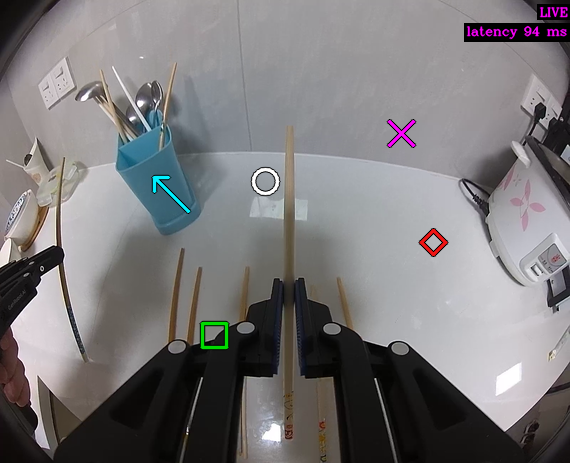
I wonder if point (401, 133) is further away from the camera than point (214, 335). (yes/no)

yes

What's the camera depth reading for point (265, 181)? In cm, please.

That's 36.0 centimeters.

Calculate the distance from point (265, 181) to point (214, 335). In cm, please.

approx 25.1 centimeters

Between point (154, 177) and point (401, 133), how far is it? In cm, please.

39.5 centimeters

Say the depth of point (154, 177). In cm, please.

Approximately 22.0 centimeters.

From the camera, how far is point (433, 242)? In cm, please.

That's 29.9 centimeters.

